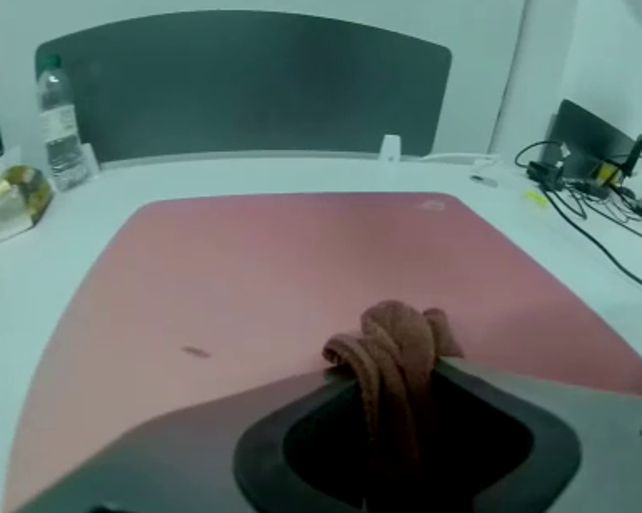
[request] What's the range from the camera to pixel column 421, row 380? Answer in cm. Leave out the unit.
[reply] 8.5
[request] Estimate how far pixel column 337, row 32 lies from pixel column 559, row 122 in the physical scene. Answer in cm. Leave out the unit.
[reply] 67.8
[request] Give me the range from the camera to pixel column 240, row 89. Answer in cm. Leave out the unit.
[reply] 38.7
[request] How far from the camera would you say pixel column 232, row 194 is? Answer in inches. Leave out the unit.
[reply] 13.3
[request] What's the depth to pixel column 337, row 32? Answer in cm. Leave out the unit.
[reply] 34.0
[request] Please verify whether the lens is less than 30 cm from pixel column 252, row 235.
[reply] Yep
